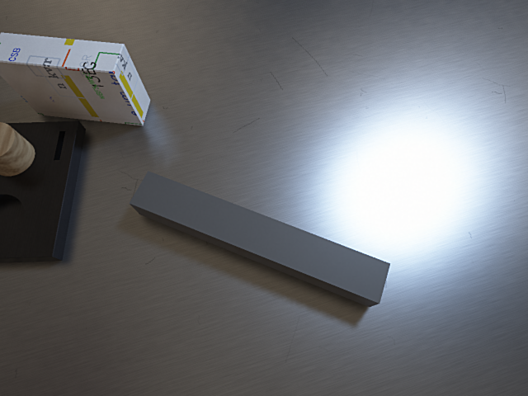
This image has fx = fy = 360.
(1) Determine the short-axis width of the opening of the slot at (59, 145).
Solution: 0.5 cm
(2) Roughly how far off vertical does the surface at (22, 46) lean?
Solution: 90 degrees
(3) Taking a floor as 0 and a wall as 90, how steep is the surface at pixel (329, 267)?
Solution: 0 degrees
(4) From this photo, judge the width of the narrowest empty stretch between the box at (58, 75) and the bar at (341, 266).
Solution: 5.9 cm
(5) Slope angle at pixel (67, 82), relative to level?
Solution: 90 degrees
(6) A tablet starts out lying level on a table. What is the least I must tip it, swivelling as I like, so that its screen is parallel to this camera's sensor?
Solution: 22 degrees
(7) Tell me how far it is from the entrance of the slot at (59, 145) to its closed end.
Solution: 0.5 cm
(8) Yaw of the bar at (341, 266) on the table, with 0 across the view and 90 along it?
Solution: 22 degrees
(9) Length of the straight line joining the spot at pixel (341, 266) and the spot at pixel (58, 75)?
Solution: 24.7 cm
